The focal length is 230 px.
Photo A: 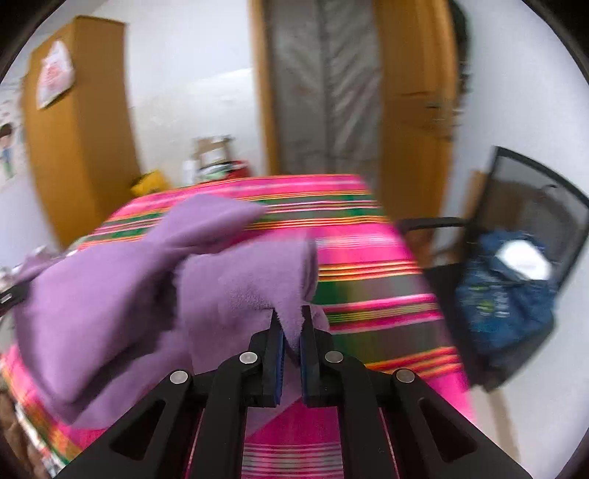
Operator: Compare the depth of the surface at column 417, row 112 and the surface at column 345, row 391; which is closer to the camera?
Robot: The surface at column 345, row 391 is the nearer one.
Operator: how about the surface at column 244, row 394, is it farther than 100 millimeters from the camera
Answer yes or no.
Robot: No
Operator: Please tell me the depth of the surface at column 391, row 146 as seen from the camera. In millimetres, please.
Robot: Maybe 1295 millimeters.
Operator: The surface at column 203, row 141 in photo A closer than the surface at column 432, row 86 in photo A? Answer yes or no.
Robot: No
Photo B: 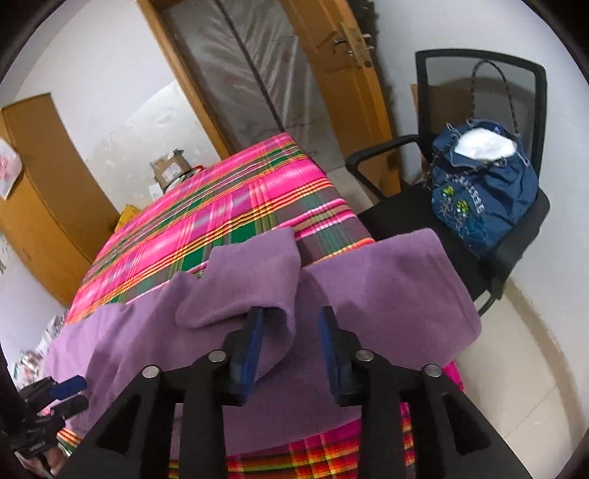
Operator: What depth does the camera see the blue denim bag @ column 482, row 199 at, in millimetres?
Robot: Around 343 millimeters.
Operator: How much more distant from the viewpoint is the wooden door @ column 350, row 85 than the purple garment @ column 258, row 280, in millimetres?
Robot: About 588 millimeters further away.
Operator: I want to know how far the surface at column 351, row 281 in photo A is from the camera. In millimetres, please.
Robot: Roughly 273 millimeters from the viewpoint.
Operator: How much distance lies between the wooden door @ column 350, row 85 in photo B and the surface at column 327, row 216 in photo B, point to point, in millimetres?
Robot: The distance is about 889 millimeters.
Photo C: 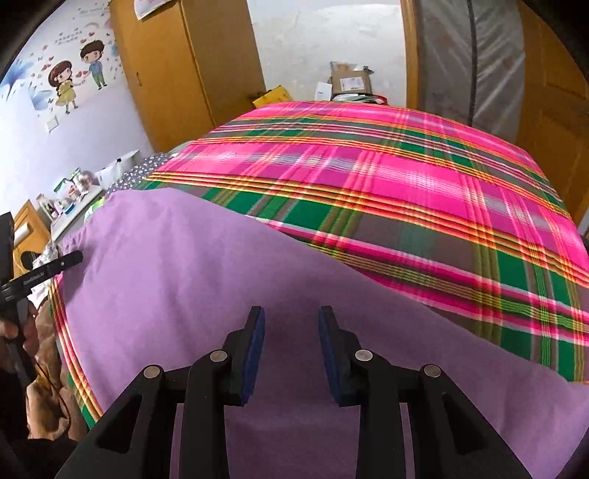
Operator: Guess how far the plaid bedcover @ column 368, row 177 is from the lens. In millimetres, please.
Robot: 235 millimeters, roughly.
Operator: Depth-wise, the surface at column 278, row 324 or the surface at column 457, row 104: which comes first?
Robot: The surface at column 278, row 324, I think.
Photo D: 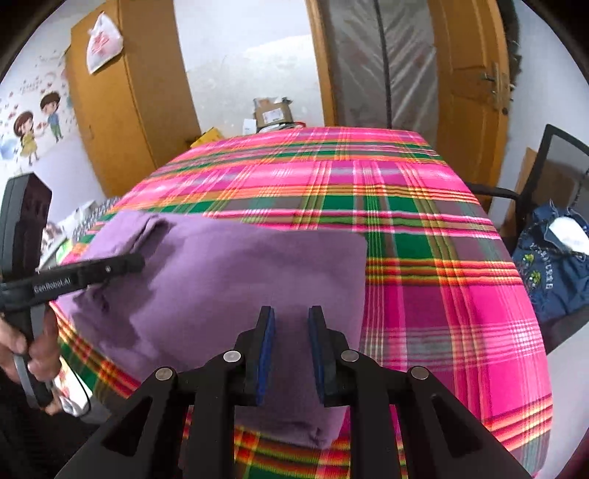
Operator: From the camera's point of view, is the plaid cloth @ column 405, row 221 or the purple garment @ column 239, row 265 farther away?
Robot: Looks like the plaid cloth.
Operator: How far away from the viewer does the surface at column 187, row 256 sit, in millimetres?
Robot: Close to 193 millimeters.
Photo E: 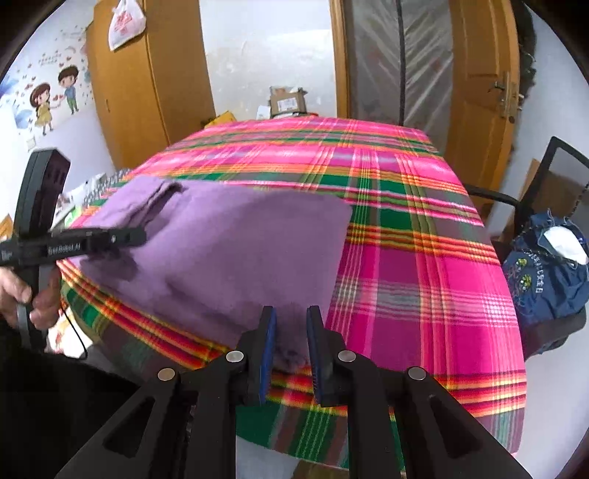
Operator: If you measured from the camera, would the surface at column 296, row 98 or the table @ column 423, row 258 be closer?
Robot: That's the table @ column 423, row 258.
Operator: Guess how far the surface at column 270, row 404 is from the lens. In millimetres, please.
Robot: That's 111 millimeters.
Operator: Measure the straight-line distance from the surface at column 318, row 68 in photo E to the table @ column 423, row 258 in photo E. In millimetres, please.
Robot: I'd say 1475 millimeters.
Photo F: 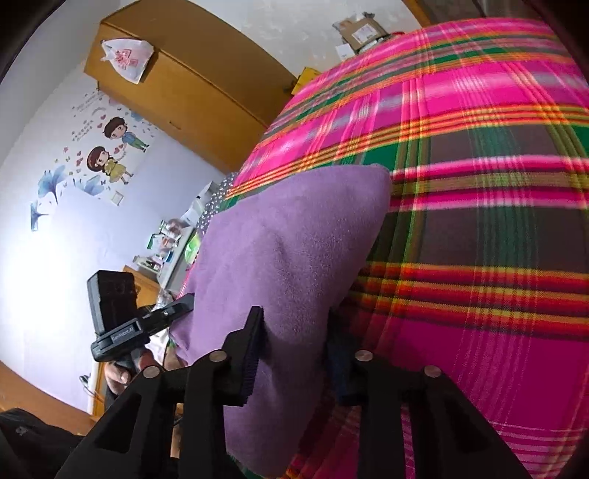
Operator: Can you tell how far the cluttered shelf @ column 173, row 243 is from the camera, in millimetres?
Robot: The camera is 1384 millimeters from the cluttered shelf @ column 173, row 243.
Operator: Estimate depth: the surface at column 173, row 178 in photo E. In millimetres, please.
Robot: Estimated at 379 millimeters.
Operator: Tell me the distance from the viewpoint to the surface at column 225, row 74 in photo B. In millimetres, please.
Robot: Maybe 1189 millimeters.
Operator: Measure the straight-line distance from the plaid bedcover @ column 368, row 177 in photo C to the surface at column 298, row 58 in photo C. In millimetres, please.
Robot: Close to 1363 millimeters.
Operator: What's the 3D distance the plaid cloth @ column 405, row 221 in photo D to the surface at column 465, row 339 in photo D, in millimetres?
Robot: Around 144 millimeters.
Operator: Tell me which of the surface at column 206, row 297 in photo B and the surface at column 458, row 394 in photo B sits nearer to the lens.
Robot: I'd say the surface at column 458, row 394 in photo B.
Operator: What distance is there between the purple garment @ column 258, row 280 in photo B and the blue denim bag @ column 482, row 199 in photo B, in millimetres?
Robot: Approximately 473 millimeters.
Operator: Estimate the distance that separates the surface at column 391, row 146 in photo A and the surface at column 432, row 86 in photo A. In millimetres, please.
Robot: Looks like 651 millimeters.
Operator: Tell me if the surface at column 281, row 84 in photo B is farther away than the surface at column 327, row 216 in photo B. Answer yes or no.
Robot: Yes
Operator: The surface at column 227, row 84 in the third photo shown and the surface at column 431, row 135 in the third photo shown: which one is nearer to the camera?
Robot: The surface at column 431, row 135 in the third photo shown is closer to the camera.
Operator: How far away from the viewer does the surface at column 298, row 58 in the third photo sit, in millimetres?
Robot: 1020 millimeters, roughly.
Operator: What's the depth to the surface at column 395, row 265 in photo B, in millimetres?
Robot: The camera is 158 millimeters from the surface at column 395, row 265 in photo B.
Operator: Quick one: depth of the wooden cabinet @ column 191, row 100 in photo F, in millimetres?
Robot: About 995 millimeters from the camera.
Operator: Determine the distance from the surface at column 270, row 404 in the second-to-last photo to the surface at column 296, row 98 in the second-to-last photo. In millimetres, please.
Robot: It comes to 1521 millimeters.
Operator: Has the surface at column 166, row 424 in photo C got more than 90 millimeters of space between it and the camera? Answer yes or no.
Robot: No
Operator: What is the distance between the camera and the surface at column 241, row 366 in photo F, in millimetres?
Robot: Roughly 73 millimeters.
